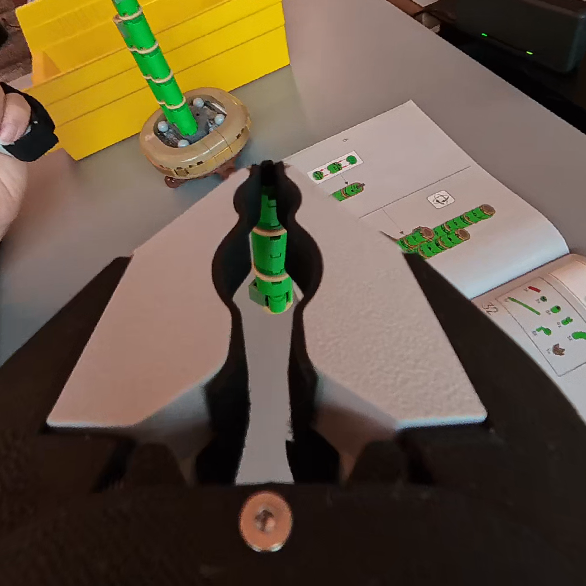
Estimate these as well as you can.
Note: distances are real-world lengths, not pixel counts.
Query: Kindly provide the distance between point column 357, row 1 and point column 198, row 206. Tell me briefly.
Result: Straight line: 0.535m.
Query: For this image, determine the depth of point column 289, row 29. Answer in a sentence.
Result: It's roughly 0.509m from the lens.
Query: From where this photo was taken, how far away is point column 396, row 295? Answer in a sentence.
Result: The depth is 0.088m.
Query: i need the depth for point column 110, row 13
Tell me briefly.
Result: Around 0.515m.
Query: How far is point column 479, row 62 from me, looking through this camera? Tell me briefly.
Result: 0.408m from the camera.
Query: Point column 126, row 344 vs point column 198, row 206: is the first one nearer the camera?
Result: Yes.
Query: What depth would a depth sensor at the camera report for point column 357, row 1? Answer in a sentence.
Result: I'd estimate 0.506m.
